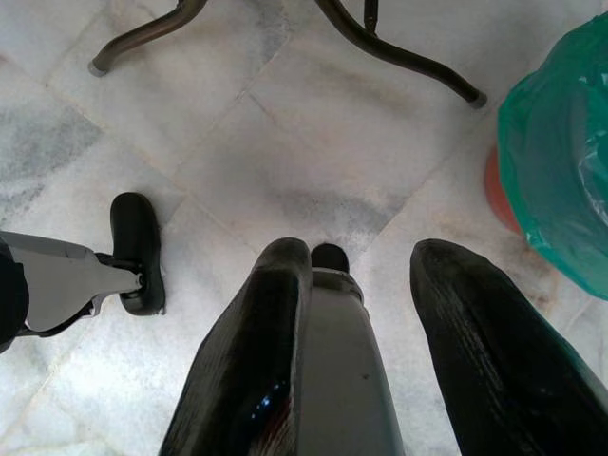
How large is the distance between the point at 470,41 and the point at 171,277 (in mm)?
613

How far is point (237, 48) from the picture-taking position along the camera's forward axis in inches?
24.78

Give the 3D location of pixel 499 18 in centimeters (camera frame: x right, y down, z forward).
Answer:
(30.7, -32.3, 60.4)

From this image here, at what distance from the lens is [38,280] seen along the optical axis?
0.35 metres

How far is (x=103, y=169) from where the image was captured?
2.102 ft

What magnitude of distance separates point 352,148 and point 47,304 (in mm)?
457

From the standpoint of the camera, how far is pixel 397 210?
0.62 meters

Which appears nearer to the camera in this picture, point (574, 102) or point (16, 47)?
point (574, 102)

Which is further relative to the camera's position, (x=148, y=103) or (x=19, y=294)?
(x=148, y=103)

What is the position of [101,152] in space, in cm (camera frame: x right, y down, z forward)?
(-33.9, -11.9, 64.1)

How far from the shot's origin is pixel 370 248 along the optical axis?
62.1cm

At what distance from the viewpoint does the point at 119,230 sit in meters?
0.60

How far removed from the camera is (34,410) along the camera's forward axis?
64.6 cm

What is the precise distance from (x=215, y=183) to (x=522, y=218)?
17.47 inches

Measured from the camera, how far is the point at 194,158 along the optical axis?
633 millimetres

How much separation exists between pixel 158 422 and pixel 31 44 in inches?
26.18

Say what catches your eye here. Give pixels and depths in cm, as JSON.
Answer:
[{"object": "green bag", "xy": [560, 143], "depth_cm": 35.0}]
